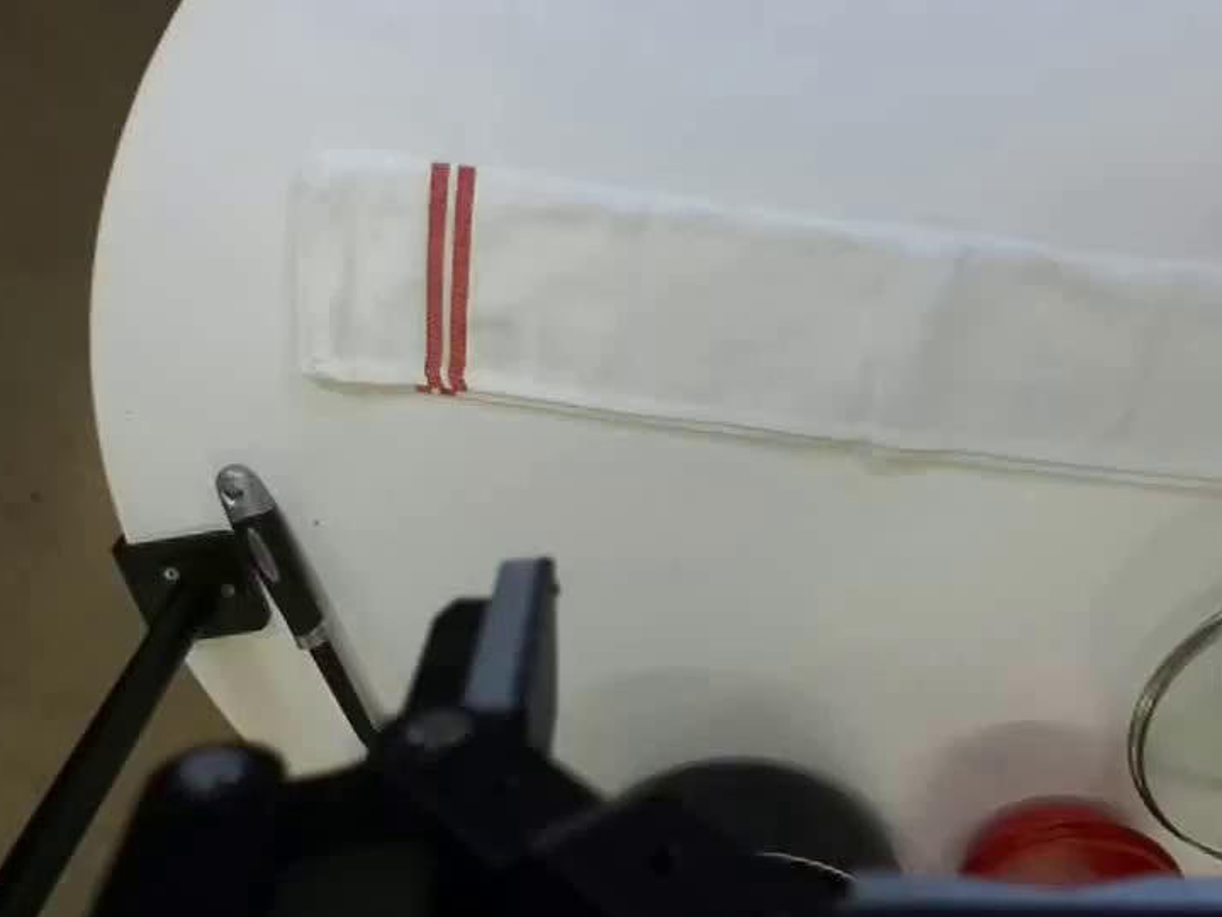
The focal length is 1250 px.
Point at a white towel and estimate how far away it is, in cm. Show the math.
Pixel: (508, 286)
Opposite edges: (873, 445), (900, 226)
Size in pixels = sqrt((900 - 873)**2 + (445 - 226)**2) = 221 px
Actual size ~ 13.2 cm
Depth = focal length * actual size / size in pixels = 1250 * 13.2 / 221 = 74.7 cm
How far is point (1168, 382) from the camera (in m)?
0.71
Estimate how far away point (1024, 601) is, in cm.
79.3
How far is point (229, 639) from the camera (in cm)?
84.5
